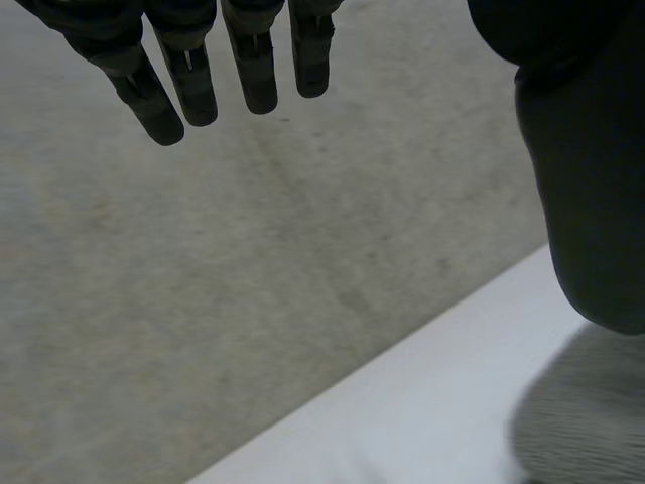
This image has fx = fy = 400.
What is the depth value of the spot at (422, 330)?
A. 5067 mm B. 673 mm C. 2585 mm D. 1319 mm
B.
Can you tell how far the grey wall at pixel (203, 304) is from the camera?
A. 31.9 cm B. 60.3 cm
B.
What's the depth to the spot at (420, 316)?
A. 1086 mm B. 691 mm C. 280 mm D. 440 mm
B.
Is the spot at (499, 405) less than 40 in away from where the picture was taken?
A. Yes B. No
A.
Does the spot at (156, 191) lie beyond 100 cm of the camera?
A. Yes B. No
B.
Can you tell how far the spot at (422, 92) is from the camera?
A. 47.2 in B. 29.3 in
B.
